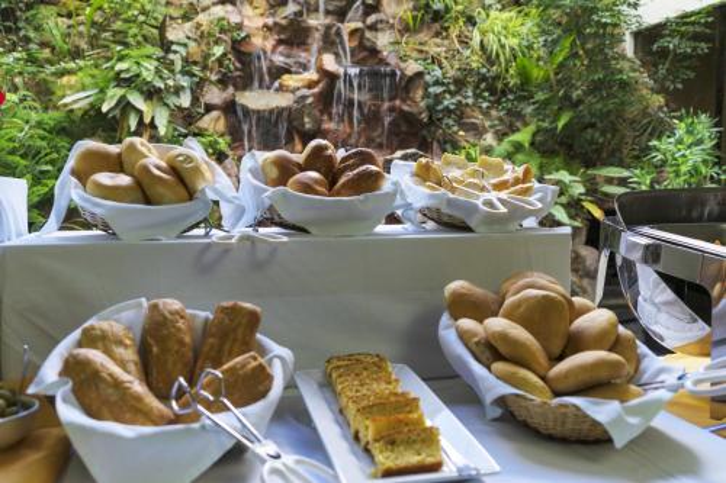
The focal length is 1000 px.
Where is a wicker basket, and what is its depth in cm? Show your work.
Location: (108, 229)
Edges: (83, 218), (211, 228)
Size in pixels = sqrt((211 - 83)**2 + (228 - 218)**2) = 128 px
Real size ~ 20.3 cm
Depth = focal length * real size / size in pixels = 1000 * 20.3 / 128 = 158.6 cm
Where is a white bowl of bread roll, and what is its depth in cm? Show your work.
Location: (141, 186)
Edges: (71, 177), (208, 197)
Size in pixels = sqrt((208 - 71)**2 + (197 - 177)**2) = 138 px
Real size ~ 21.7 cm
Depth = focal length * real size / size in pixels = 1000 * 21.7 / 138 = 157.2 cm
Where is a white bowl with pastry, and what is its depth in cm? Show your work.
Location: (552, 358)
Edges: (447, 309), (659, 411)
Size in pixels = sqrt((659 - 447)**2 + (411 - 309)**2) = 235 px
Real size ~ 33.0 cm
Depth = focal length * real size / size in pixels = 1000 * 33.0 / 235 = 140.4 cm
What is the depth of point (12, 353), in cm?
154.1
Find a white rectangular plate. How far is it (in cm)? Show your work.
Location: (360, 459)
Edges: (308, 411), (498, 466)
Size in pixels = sqrt((498 - 308)**2 + (466 - 411)**2) = 198 px
Real size ~ 26.6 cm
Depth = focal length * real size / size in pixels = 1000 * 26.6 / 198 = 134.3 cm
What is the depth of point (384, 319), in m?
1.677
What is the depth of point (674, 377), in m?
1.363
